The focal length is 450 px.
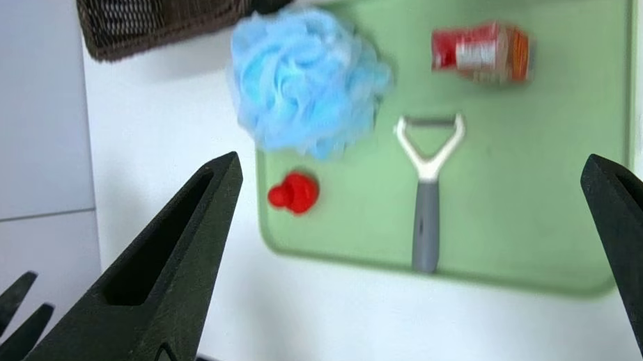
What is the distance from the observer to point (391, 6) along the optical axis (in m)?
0.418

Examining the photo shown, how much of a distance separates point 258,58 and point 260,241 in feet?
0.805

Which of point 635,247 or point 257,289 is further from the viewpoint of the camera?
point 257,289

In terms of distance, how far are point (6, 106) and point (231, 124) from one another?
0.387m

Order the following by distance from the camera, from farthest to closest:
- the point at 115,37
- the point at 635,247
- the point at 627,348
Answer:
the point at 115,37 → the point at 627,348 → the point at 635,247

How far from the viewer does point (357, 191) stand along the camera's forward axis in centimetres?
45.9

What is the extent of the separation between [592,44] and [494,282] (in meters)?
0.203

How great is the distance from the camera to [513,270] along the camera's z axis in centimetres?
36.1

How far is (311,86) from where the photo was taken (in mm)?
374

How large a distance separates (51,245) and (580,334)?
77.1 cm

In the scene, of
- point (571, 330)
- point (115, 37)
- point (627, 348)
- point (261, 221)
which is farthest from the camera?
point (115, 37)

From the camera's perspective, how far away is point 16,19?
736mm

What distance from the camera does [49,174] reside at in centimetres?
76.8

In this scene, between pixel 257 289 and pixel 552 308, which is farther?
pixel 257 289

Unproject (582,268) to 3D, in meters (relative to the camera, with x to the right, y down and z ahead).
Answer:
(0.201, 0.068, 0.326)

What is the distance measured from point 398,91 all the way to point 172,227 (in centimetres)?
35.1

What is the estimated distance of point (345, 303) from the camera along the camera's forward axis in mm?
481

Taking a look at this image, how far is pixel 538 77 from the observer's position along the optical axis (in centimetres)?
33.8

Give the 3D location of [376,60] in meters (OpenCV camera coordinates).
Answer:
(0.050, -0.107, 0.403)

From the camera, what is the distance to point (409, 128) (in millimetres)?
414

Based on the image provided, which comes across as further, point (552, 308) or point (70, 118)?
point (70, 118)

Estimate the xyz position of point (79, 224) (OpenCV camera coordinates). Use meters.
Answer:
(-0.404, 0.074, 0.802)

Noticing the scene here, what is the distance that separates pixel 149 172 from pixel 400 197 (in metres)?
0.433
